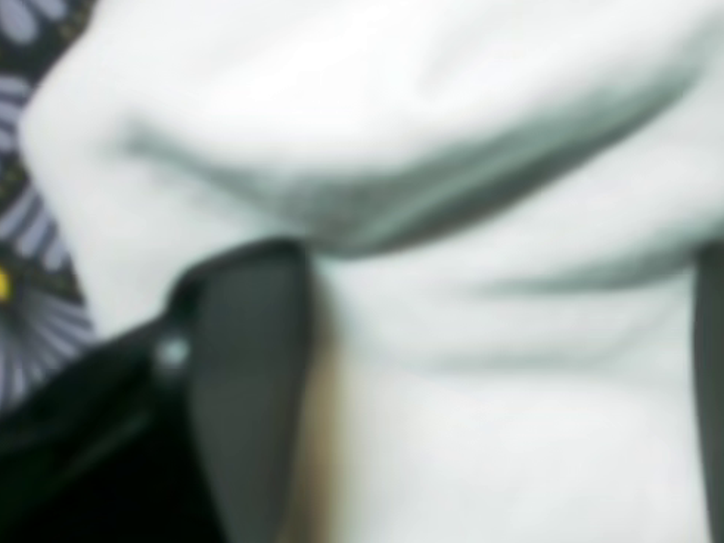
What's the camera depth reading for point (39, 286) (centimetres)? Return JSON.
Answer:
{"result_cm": 14.2}
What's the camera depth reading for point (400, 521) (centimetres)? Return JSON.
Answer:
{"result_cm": 12.2}
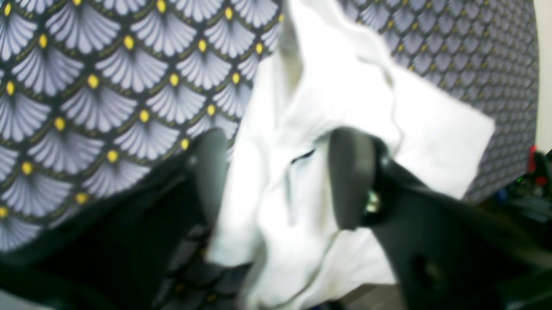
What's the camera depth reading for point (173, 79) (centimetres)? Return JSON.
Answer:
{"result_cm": 14.0}
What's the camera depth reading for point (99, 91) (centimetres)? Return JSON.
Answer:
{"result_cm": 12.4}
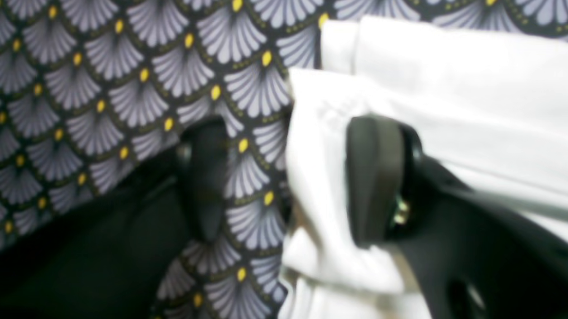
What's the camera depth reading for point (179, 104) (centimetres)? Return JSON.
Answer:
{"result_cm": 13.6}
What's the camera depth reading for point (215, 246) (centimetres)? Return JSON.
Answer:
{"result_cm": 13.8}
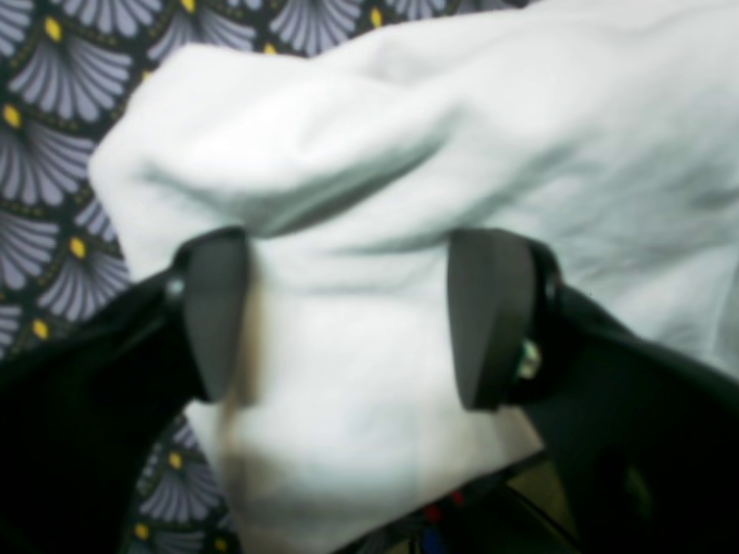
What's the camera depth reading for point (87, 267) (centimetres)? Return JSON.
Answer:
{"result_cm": 12.5}
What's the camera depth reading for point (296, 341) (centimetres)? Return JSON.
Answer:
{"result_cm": 12.3}
